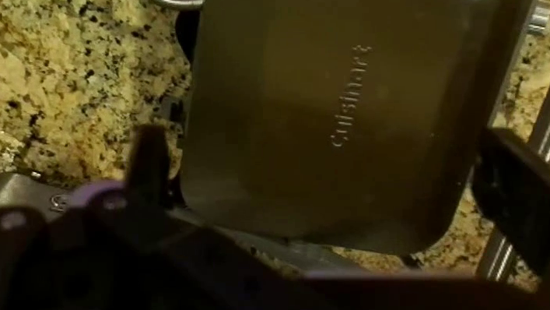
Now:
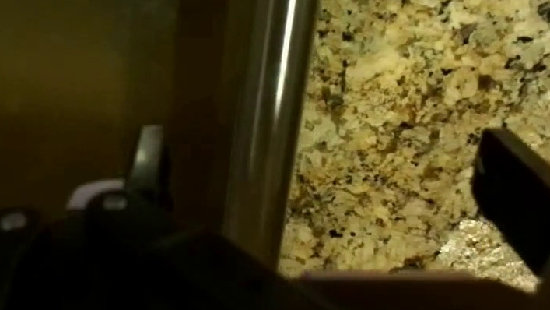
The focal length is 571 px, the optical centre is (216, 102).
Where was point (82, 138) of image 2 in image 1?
[414, 114]
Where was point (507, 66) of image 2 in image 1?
out of view
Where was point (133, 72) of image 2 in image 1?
[452, 79]
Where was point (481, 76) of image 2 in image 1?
out of view
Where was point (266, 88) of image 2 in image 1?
out of view
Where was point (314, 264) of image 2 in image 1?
[473, 218]
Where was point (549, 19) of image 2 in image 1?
out of view
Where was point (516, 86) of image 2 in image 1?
out of view
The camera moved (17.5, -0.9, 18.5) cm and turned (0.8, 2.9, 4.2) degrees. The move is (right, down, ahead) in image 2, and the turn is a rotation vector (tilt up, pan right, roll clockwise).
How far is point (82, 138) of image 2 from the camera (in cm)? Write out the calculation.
Same point in image 1: (414, 114)
Lens distortion: small
Corrected for the turn = (414, 114) rotated by (-0.8, -2.9, -4.2) degrees = (383, 108)
Disparity in x = 383 - 82 = 301 px
Pixels from centre = 383 - 216 = 167 px
Depth = (focal length × move right - pixels from centre × move ahead) / disparity = (571 × 17.5 - 167 × 18.5) / 301 = (9992.5 - 3089.5) / 301 = 6903 / 301 = 22.9 cm
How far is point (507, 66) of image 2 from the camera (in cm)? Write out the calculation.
Same point in image 1: out of view, so can't triangulate
Depth by eye ≈ 36.5 cm
